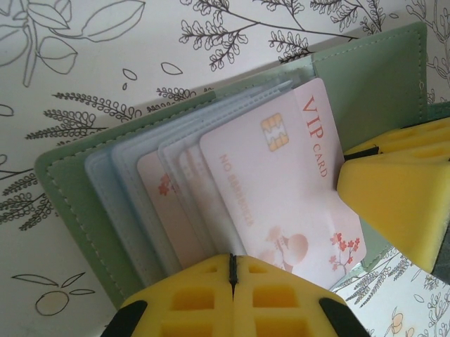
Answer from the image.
Seen from my wrist camera, is the pale pink credit card located at (275, 158) above or below my line, and how far? I need it in millimetres. Roughly is fine. up: 33 millimetres
Seen from my wrist camera, is the green cover located at (373, 75) above or below my line, and how far? I need it in millimetres. Roughly is fine. up: 56 millimetres
At what distance from the camera does the pale pink credit card located at (275, 158) appear? I need it in millimetres. Roughly is fine. approx. 96 millimetres
Depth estimate for the green cover located at (373, 75), please. I need it in millimetres. Roughly is fine. approx. 123 millimetres
Left or right of the claw is the pale pink credit card located at (275, 158)? right
How far is the green cover located at (373, 75) displaced sideways from the gripper fingers? I need it in millimetres. Roughly is fine. right: 64 millimetres
